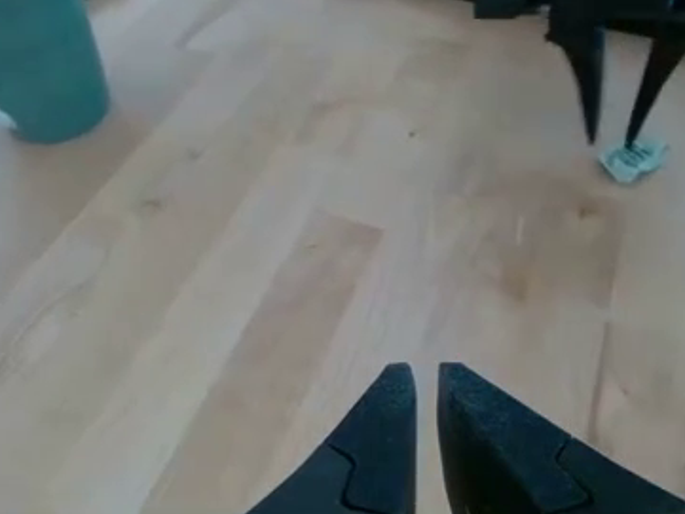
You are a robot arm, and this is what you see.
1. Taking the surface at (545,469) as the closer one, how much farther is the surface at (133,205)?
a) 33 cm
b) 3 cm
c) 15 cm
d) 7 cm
a) 33 cm
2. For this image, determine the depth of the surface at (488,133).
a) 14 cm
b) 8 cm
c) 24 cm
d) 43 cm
d) 43 cm
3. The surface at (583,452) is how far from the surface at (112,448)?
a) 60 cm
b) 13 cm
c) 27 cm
c) 27 cm
